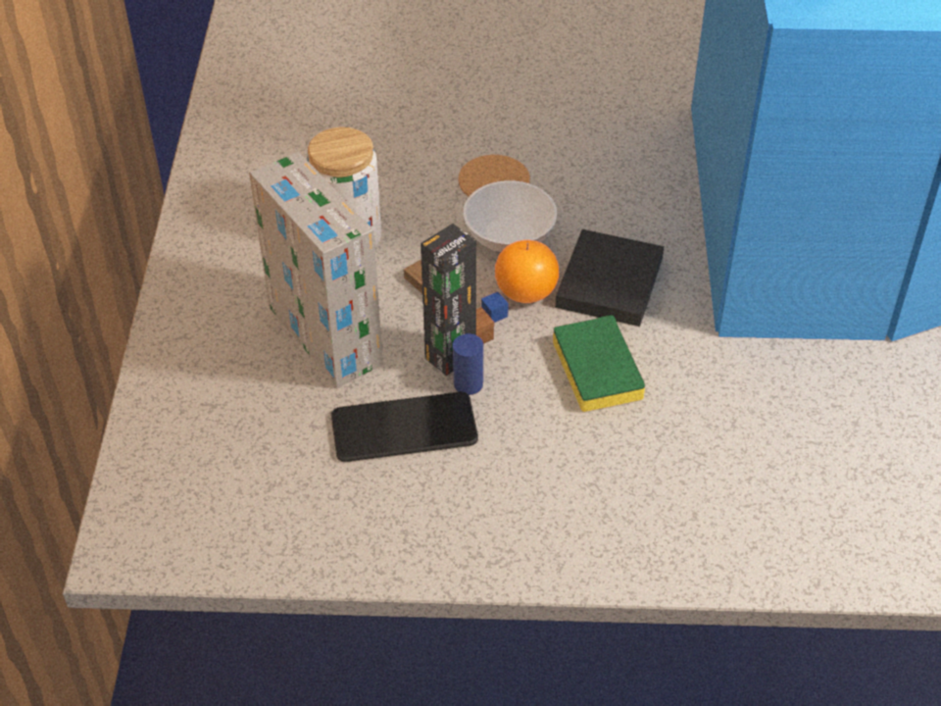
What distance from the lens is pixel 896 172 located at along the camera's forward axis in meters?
1.54

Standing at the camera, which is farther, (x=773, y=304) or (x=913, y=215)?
(x=773, y=304)

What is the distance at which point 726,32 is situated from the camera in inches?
66.70

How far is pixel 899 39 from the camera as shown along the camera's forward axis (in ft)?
4.65

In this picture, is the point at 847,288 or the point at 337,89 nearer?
the point at 847,288

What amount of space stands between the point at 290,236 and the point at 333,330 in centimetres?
11.2

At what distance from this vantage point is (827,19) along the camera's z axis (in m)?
1.42

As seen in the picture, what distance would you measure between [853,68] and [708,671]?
113.8 centimetres

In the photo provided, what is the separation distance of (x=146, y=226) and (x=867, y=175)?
4.190ft

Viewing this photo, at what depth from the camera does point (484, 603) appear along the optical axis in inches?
58.58

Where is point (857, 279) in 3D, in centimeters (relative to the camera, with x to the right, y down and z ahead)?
(43.2, -8.2, 165.4)

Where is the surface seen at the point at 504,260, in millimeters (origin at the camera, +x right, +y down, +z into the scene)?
(40, -108, 1733)

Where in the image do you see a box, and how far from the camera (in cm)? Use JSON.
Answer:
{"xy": [448, 293], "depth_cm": 159.6}

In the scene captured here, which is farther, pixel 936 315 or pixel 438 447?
pixel 936 315

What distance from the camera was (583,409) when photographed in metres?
1.65

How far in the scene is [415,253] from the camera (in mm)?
1827

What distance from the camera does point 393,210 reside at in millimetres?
1880

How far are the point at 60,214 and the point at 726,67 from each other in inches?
34.64

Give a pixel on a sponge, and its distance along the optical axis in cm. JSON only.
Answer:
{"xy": [598, 363], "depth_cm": 166.9}
